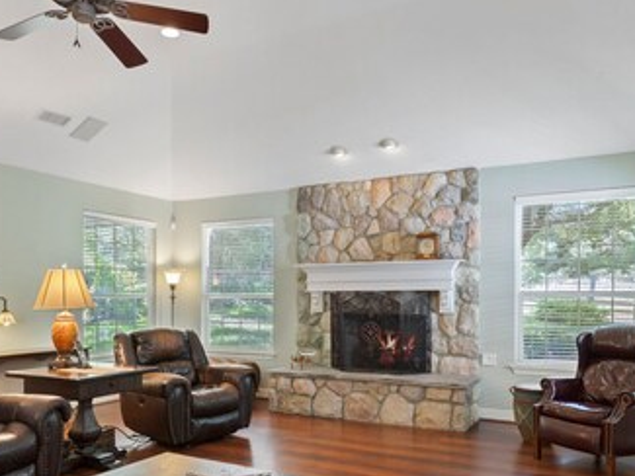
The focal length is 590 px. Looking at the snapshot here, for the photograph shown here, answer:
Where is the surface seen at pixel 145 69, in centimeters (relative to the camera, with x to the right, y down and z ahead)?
(-147, -142, 521)

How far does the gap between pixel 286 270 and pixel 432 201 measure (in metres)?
1.96

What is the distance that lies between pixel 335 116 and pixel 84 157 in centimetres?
268

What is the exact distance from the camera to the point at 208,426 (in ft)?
15.8

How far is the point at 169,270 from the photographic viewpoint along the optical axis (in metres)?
7.70

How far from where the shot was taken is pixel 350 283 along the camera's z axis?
6434 mm

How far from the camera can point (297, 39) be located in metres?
4.71

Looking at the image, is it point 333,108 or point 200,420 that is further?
point 333,108

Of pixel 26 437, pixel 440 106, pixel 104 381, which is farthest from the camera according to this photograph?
pixel 440 106

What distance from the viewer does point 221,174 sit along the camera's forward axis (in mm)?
7053

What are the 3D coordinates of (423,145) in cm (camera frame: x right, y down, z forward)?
(103, -88, 588)

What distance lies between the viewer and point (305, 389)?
615 centimetres

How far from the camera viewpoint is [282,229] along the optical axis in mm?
7170

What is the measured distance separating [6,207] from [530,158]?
202 inches

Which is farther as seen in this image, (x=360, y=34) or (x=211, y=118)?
(x=211, y=118)

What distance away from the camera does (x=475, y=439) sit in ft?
16.3

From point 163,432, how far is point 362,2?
3.55 m

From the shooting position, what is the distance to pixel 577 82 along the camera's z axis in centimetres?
465

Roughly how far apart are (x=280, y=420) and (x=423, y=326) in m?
1.78

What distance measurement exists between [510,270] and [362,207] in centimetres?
175

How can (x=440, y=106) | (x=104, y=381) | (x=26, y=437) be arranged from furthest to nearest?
(x=440, y=106) → (x=104, y=381) → (x=26, y=437)

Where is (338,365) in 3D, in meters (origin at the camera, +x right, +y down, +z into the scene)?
(0.24, 1.45, 6.48)

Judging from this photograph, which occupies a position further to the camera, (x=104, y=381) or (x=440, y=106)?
(x=440, y=106)
